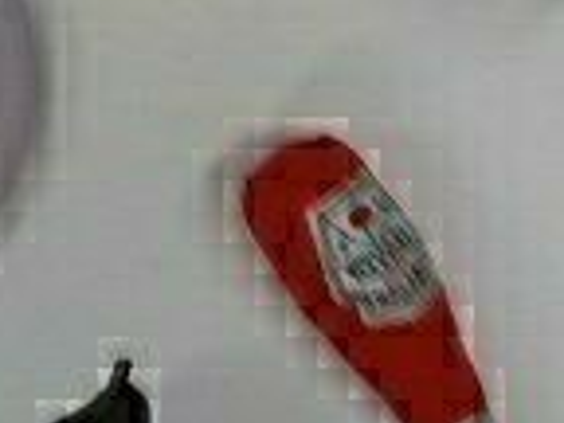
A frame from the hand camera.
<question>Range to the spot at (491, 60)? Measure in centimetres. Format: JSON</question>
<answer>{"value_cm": 63.5}</answer>
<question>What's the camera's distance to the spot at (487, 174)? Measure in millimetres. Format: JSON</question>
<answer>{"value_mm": 637}</answer>
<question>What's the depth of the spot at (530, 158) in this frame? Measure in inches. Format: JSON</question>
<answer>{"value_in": 25.2}</answer>
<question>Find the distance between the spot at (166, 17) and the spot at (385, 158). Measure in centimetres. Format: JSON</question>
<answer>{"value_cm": 13.5}</answer>
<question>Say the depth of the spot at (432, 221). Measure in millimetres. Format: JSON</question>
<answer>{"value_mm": 635}</answer>
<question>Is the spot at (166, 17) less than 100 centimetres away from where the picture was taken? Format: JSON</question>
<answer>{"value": true}</answer>
